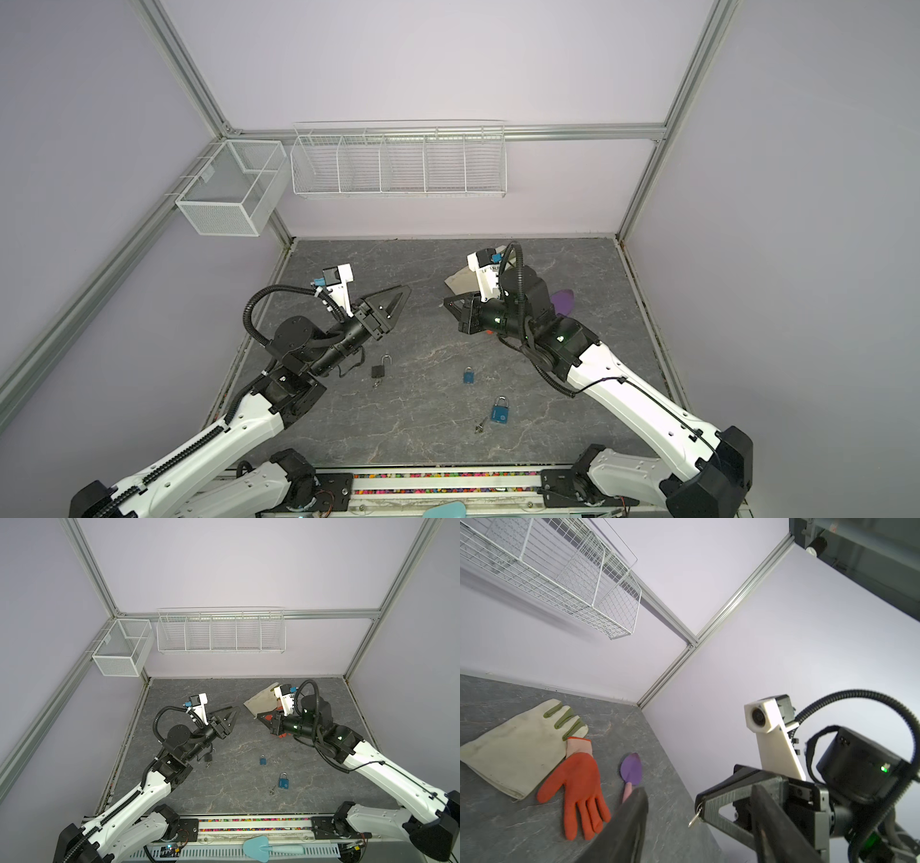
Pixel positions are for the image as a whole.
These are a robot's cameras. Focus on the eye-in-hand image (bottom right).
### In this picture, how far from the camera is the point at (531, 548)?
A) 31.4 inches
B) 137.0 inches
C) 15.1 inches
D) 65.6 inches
C

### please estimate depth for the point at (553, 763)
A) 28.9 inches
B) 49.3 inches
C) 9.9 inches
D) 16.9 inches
D

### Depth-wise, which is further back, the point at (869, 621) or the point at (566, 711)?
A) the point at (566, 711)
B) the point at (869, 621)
B

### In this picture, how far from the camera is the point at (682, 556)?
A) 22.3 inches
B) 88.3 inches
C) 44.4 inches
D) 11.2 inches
A

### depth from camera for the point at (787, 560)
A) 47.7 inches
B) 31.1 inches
B

